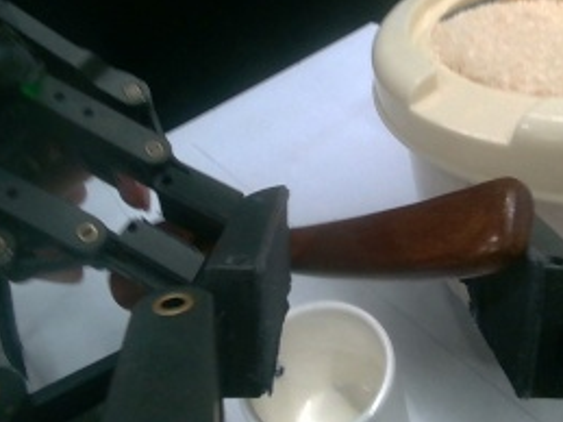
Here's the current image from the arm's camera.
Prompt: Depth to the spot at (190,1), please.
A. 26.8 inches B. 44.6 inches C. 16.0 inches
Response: B.

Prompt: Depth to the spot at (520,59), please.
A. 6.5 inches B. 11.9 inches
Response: A.

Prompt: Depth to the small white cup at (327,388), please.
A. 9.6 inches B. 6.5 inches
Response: A.

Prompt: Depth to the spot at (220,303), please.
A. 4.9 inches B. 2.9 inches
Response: B.

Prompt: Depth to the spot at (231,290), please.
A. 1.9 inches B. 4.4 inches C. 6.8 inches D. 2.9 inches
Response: D.

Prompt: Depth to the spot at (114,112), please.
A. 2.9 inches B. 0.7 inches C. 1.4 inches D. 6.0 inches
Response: D.

